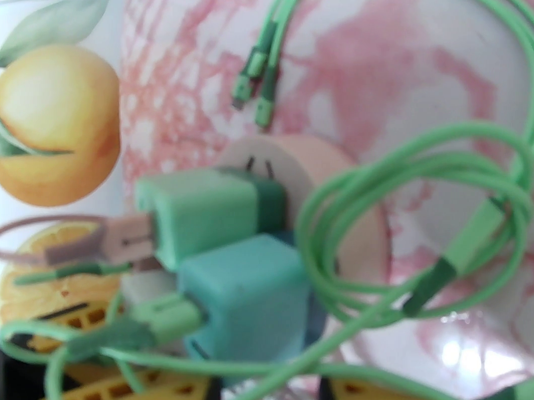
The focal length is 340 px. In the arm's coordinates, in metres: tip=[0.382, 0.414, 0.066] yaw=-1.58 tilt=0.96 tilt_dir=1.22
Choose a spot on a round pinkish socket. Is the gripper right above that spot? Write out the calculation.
Round pinkish socket: pixel (295, 154)
Where the gripper would land: (394, 328)
Gap right in the image ≈ -0.033 m
Gap up in the image ≈ 0.068 m
Image right, in the arm's axes = (cos(yaw), sin(yaw)) = (cos(-1.58), sin(-1.58)) = (-0.009, -1.000)
Image up, in the arm's axes = (-sin(yaw), cos(yaw)) = (1.000, -0.009)
Move = gap right × image right + gap up × image up = -0.033 × (-0.009, -1.000) + 0.068 × (1.000, -0.009) = (0.068, 0.032) m
Target = tip + move = (0.382, 0.414) + (0.068, 0.032) = (0.450, 0.446) m
Distance to move = √(0.068² + 0.032²) = 0.075 m
Lined up (within 0.02 m)? 0.075 ≥ 0.02, so no
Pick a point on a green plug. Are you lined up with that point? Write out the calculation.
Green plug: pixel (205, 219)
Where the gripper would land: (394, 328)
Gap right in the image ≈ -0.033 m
Gap up in the image ≈ 0.047 m
Image right, in the arm's axes = (cos(yaw), sin(yaw)) = (cos(-1.58), sin(-1.58)) = (-0.009, -1.000)
Image up, in the arm's axes = (-sin(yaw), cos(yaw)) = (1.000, -0.009)
Move = gap right × image right + gap up × image up = -0.033 × (-0.009, -1.000) + 0.047 × (1.000, -0.009) = (0.047, 0.033) m
Target = tip + move = (0.382, 0.414) + (0.047, 0.033) = (0.429, 0.447) m
Distance to move = √(0.047² + 0.033²) = 0.057 m
Lined up (within 0.02 m)? 0.057 ≥ 0.02, so no
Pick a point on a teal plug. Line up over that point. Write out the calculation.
Teal plug: pixel (245, 294)
Where the gripper would land: (394, 328)
Gap right in the image ≈ -0.006 m
Gap up in the image ≈ 0.032 m
Image right, in the arm's axes = (cos(yaw), sin(yaw)) = (cos(-1.58), sin(-1.58)) = (-0.009, -1.000)
Image up, in the arm's axes = (-sin(yaw), cos(yaw)) = (1.000, -0.009)
Move = gap right × image right + gap up × image up = -0.006 × (-0.009, -1.000) + 0.032 × (1.000, -0.009) = (0.032, 0.006) m
Target = tip + move = (0.382, 0.414) + (0.032, 0.006) = (0.414, 0.420) m
Distance to move = √(0.032² + 0.006²) = 0.033 m
Lined up to begin with (within 0.02 m)? 0.033 ≥ 0.02, so no
